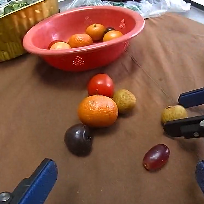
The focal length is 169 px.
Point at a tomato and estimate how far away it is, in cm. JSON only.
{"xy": [101, 85], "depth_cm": 18.5}
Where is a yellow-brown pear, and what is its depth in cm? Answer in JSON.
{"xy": [125, 101], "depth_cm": 17.6}
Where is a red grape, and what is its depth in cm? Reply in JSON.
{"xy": [156, 157], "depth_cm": 14.2}
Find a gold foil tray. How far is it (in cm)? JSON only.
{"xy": [17, 28], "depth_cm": 22.9}
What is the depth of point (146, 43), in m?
0.29
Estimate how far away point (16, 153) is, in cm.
15.5
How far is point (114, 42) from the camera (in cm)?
18.5
